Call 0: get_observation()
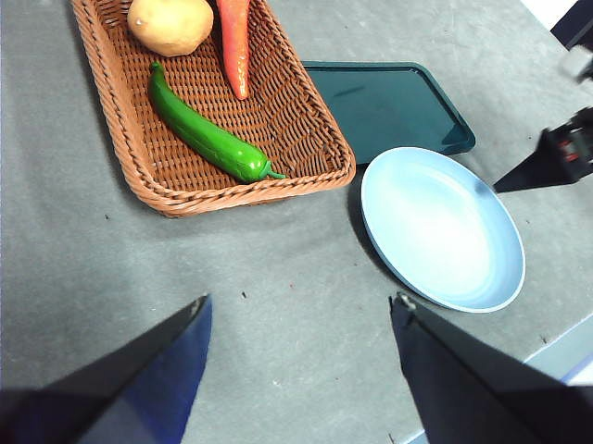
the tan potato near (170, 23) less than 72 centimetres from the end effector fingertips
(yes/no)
Yes.
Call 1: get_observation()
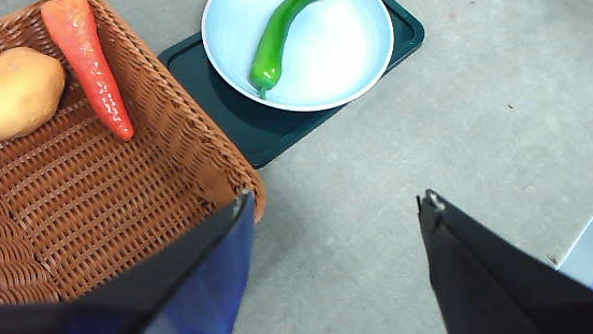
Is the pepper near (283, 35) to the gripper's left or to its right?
Left.
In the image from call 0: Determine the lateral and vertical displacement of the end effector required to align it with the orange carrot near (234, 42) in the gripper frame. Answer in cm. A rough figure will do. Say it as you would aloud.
Left: seven centimetres and up: nine centimetres.
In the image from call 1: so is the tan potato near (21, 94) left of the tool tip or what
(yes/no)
Yes.
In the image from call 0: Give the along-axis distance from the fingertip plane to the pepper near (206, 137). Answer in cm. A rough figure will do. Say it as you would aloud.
Twenty-five centimetres.
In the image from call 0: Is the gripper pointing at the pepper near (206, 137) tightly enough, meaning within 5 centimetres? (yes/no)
No.
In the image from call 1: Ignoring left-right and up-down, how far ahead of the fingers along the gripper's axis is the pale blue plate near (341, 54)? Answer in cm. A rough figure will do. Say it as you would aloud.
Forty-one centimetres.
